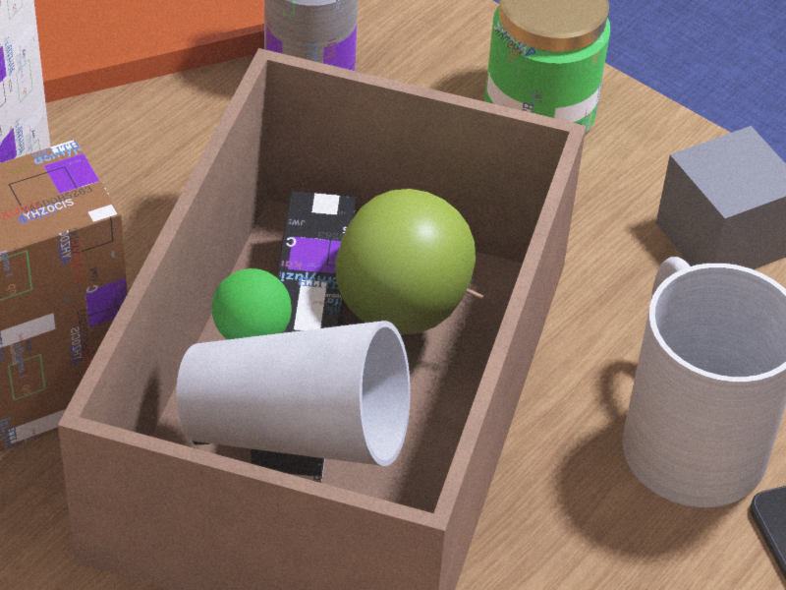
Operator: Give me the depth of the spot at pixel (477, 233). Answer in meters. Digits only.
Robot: 1.24
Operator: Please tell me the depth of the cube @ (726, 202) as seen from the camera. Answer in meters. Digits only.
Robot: 1.20
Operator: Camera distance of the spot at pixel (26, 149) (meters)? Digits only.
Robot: 1.20
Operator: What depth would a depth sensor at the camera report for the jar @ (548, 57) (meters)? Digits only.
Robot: 1.26
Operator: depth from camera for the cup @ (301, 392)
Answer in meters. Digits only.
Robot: 1.01
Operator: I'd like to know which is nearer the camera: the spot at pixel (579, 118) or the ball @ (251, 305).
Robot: ball @ (251, 305)
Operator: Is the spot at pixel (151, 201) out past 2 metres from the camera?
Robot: no
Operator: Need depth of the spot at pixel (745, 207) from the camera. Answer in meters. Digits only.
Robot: 1.20
